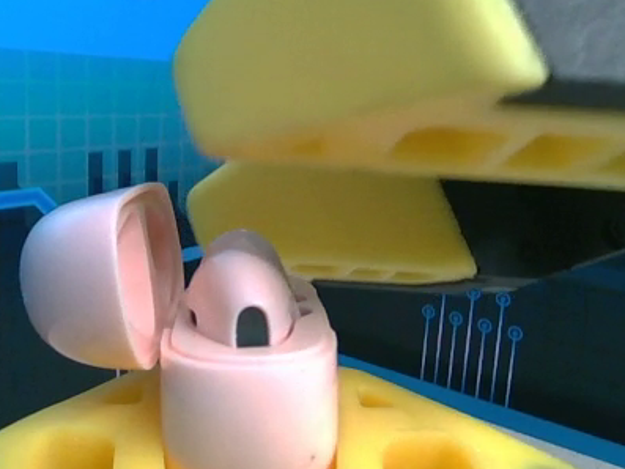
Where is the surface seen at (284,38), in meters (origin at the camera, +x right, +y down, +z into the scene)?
(-0.003, -0.020, 0.062)

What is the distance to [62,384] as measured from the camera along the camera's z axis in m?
0.674

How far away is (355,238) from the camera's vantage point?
135 millimetres

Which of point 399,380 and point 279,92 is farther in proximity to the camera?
point 399,380

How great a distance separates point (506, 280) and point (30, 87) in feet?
1.850

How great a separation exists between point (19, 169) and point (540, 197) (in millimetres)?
562

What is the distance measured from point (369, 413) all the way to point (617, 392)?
76.2 centimetres

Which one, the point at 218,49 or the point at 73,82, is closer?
the point at 218,49

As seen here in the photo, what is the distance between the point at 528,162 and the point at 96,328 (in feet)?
0.167

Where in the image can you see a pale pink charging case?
(247,419)

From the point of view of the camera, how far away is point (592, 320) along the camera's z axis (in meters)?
0.743

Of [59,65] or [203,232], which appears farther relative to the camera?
[59,65]

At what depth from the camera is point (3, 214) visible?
1.891ft

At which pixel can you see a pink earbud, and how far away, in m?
(244,293), 0.065 m

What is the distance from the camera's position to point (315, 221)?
134 millimetres

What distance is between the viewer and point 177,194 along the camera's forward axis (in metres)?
0.784

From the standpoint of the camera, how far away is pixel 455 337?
2.735ft

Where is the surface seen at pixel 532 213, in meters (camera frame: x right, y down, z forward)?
(0.050, -0.005, 0.145)

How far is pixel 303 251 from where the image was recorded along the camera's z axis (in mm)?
132
